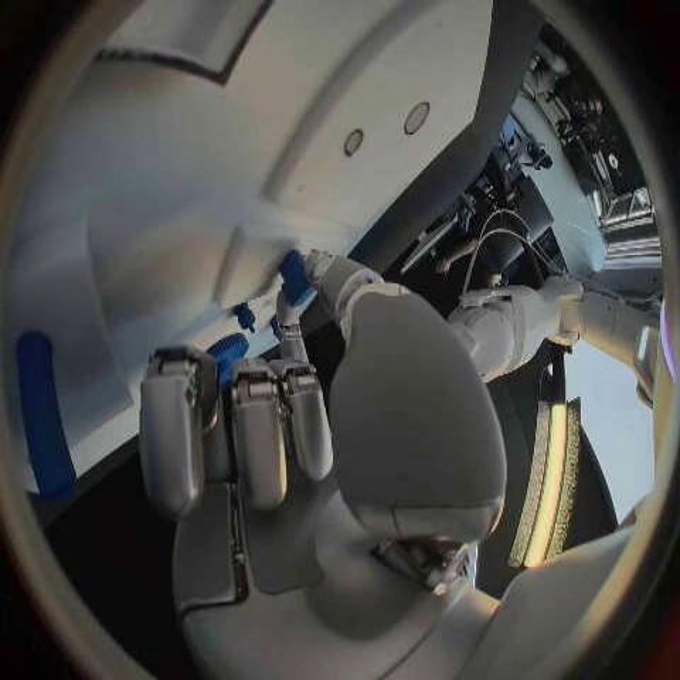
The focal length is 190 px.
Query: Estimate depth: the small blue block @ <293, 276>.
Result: Approximately 4.8 inches
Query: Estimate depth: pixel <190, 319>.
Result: Approximately 4.1 inches
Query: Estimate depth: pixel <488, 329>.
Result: Approximately 7.2 inches
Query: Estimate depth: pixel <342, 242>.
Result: Approximately 6.9 inches
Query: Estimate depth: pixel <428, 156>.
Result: Approximately 5.4 inches
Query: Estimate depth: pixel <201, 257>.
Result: Approximately 3.0 inches
